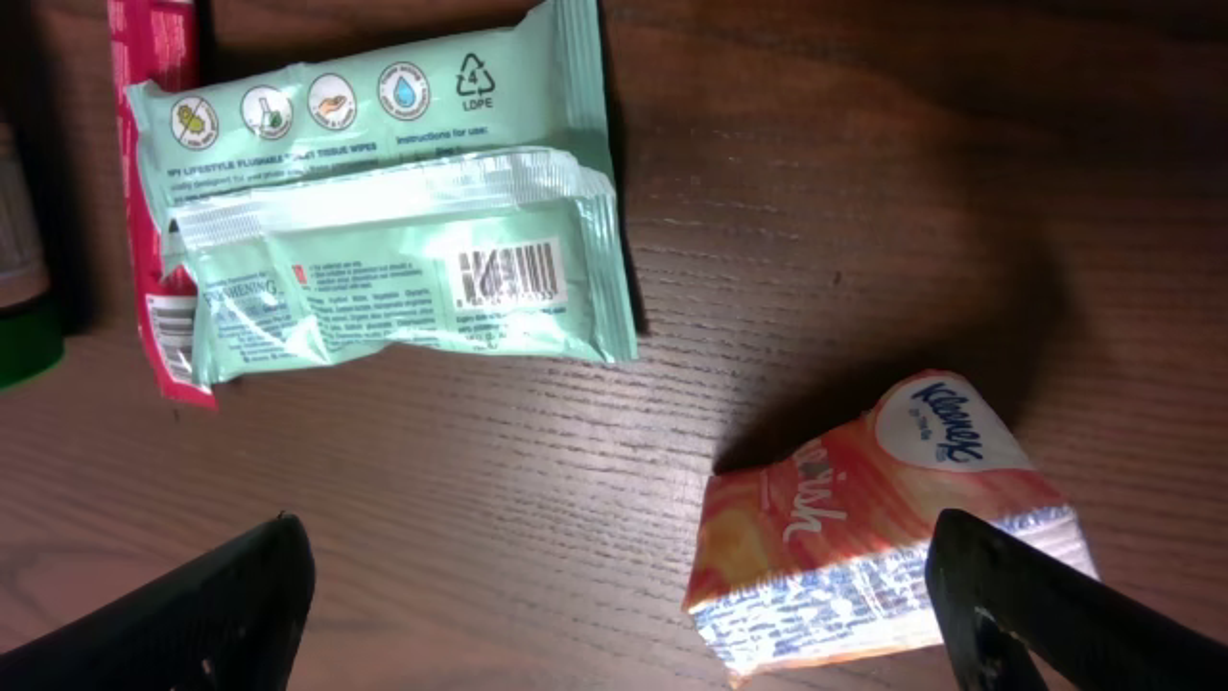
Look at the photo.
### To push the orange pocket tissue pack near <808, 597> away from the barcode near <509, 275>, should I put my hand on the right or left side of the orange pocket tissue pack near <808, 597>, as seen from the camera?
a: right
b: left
b

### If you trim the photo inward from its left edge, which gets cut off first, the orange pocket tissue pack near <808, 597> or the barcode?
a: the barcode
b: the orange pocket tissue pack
a

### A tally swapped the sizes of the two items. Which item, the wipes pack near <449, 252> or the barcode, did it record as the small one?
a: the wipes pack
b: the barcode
a

